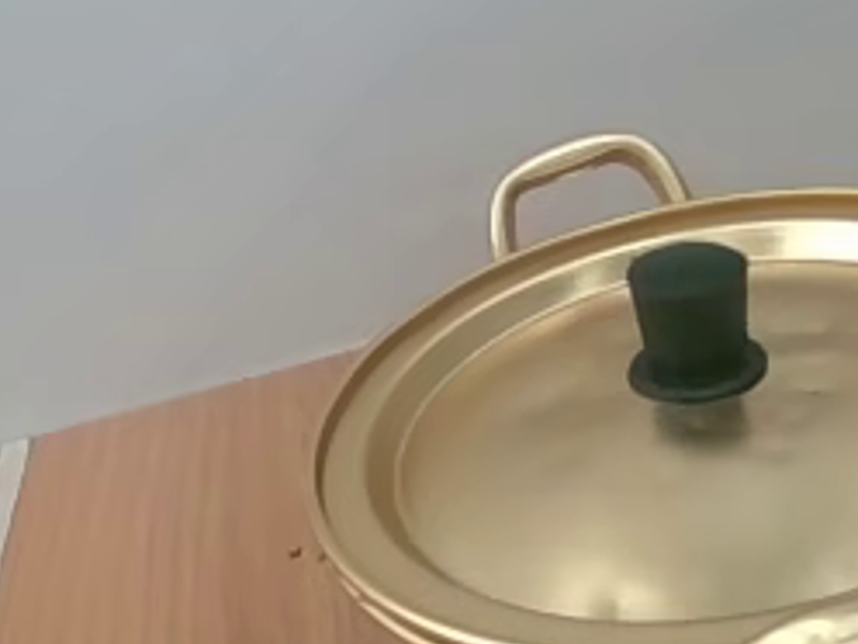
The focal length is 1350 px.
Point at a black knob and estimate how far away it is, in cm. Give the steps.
Location: (697, 323)
Endpoints: (694, 239), (699, 402)
Size in pixels = √((699 - 694)² + (402 - 239)²) = 163 px
Physical size ≈ 3.3 cm
Distance from the camera = focal length × physical size / size in pixels = 1350 × 3.3 / 163 = 27.3 cm
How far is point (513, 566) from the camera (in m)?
0.249
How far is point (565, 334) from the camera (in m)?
0.317
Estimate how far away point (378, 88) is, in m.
0.442
